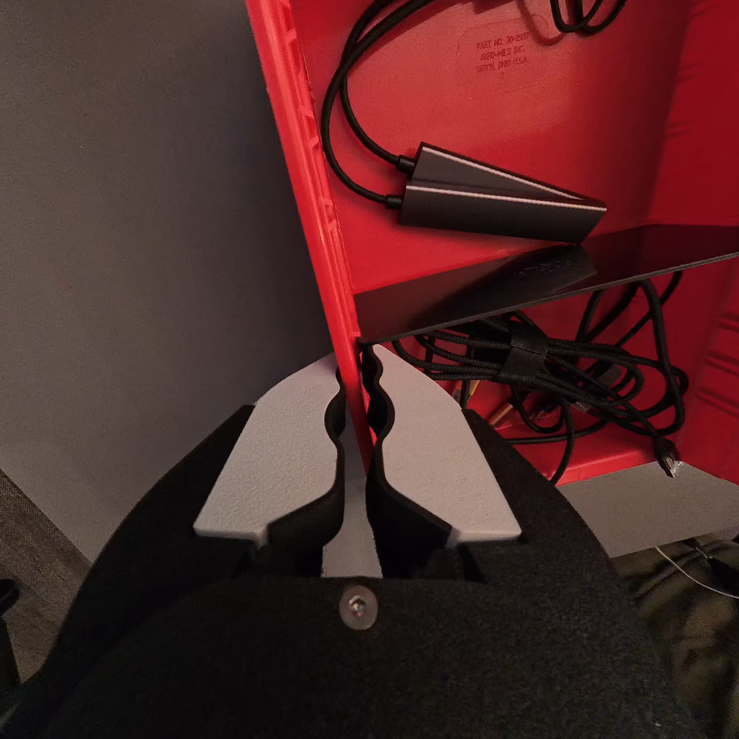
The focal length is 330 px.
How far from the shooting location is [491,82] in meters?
0.161

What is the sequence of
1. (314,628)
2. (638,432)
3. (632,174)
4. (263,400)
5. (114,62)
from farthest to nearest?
(638,432) > (632,174) > (114,62) > (263,400) > (314,628)

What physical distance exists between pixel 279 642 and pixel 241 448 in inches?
1.72

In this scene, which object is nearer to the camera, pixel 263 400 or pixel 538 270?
pixel 263 400

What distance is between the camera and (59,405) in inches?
7.82

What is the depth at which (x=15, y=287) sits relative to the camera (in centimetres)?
16.7

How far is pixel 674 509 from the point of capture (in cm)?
35.2

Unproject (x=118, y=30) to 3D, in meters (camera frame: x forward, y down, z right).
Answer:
(0.135, -0.137, -0.102)

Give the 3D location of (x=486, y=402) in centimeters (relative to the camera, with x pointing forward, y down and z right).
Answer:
(23.9, 2.4, 8.3)

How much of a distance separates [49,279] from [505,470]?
0.747ft

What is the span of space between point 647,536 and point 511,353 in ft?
1.179

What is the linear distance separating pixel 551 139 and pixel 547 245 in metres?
0.052

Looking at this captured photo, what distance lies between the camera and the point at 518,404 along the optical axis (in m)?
0.230

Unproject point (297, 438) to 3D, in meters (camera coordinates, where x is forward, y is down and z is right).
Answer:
(0.083, 0.018, -0.018)

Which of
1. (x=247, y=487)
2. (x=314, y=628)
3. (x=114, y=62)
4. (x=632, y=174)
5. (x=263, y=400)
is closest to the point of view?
(x=314, y=628)

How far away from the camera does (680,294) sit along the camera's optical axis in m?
0.197

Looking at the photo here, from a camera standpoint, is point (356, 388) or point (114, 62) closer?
point (356, 388)

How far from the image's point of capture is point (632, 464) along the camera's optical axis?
0.228m

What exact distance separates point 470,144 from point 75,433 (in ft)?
0.943

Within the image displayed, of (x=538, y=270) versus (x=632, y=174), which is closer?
(x=538, y=270)

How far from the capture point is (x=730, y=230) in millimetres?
162

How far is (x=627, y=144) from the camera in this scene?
0.183 m

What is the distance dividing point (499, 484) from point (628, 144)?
0.697 ft
